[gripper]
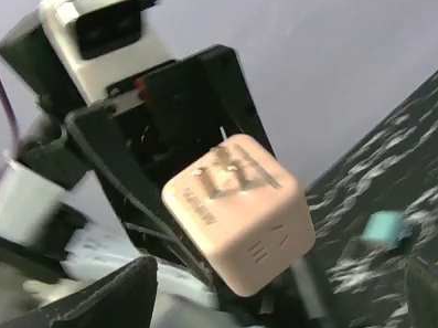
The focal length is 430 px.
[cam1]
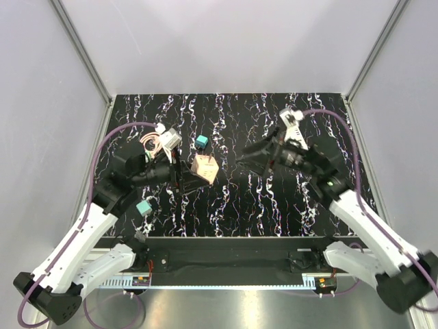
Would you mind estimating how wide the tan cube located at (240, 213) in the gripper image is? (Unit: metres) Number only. 0.057
